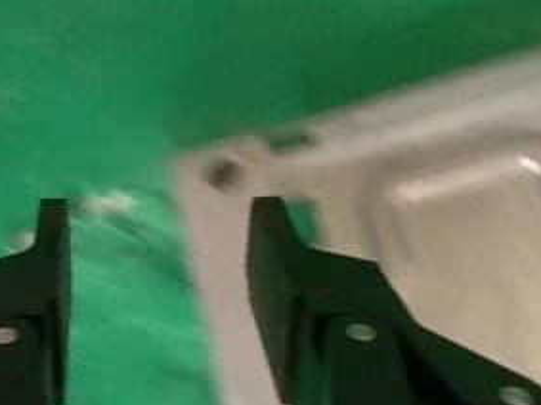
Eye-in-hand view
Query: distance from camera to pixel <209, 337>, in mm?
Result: 215
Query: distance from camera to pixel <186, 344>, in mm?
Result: 215
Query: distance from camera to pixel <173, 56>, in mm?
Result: 239
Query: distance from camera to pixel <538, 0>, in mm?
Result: 230
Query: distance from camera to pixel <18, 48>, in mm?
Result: 247
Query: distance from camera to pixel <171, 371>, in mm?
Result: 213
